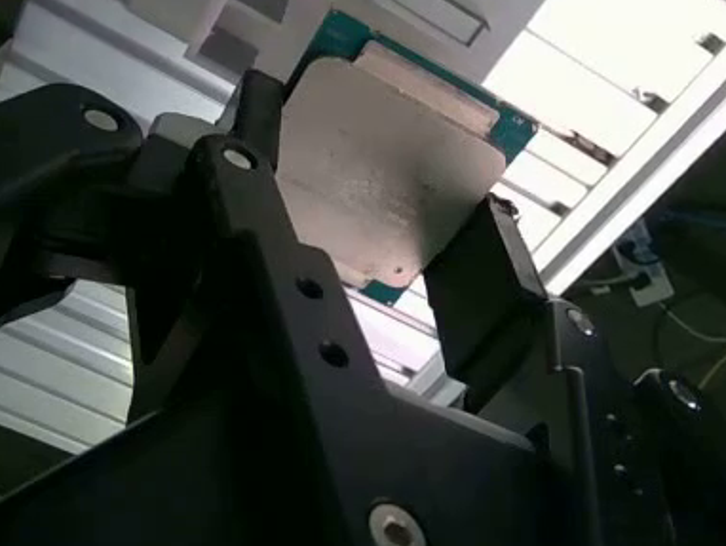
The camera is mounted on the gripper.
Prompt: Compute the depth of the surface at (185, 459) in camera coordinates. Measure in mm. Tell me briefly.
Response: Estimated at 70 mm.

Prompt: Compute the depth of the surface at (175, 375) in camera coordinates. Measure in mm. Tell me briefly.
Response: Estimated at 93 mm.

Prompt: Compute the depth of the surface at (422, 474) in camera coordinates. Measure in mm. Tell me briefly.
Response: Estimated at 71 mm.

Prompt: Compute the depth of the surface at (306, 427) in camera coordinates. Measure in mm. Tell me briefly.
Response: Estimated at 68 mm.

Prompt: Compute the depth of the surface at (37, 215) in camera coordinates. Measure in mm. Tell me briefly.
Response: Estimated at 94 mm.

